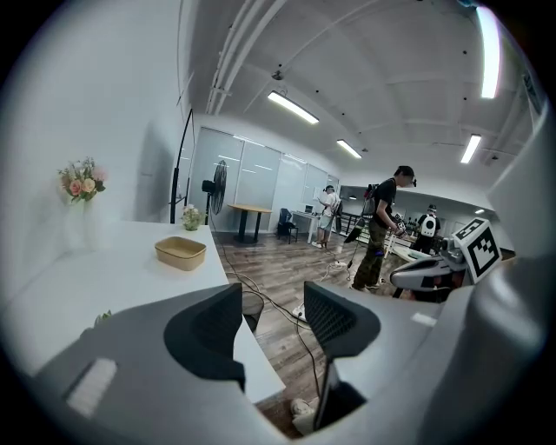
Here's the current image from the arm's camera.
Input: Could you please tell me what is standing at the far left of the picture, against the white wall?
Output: A white vase of pink and peach flowers
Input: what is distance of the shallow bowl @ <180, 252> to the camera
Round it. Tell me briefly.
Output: Roughly 0.4 metres from the viewpoint.
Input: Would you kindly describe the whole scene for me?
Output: This is a wide fisheye view of a large room with a wood-look floor, white walls and bright ceiling lights. A white table with flowers and a tan container is on the left, while a few people stand further back on the right. The dark jaws of a gripper are visible in the foreground.
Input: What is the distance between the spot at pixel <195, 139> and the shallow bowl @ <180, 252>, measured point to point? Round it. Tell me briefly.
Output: About 3.0 metres, straight-line.
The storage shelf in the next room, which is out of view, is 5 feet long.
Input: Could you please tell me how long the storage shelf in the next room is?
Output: 5 feet
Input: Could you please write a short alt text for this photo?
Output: A fisheye view past a gripper's dark jaws shows a white table and people in a bright indoor workspace.
